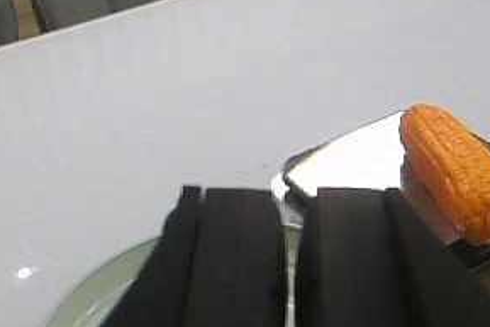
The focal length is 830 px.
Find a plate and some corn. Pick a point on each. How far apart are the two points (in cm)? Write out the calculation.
Plate: at (83, 309), depth ≈ 48.8 cm
Corn: at (472, 187), depth ≈ 47.6 cm
Gap across the image ≈ 23.6 cm
Depth gap = 48.8 - 47.6 = 1.2 cm
Total distance = √(gap across the image² + depth gap²) = √(23.6² + 1.2²) = 23.6 cm
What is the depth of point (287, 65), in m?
0.808
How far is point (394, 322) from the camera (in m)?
0.092
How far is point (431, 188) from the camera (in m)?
0.519
